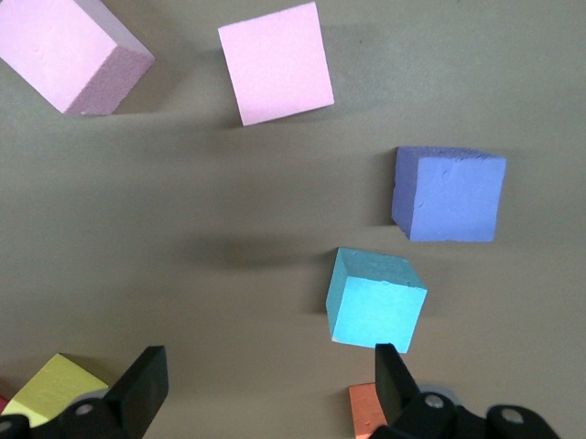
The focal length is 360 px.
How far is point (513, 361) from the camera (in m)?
0.347
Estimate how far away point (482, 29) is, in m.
0.260
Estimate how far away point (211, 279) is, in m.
0.327
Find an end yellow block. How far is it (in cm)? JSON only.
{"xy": [61, 381], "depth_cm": 33.5}
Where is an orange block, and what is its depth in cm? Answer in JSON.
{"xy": [367, 412], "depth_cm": 32.7}
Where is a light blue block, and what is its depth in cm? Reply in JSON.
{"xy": [377, 293], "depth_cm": 26.3}
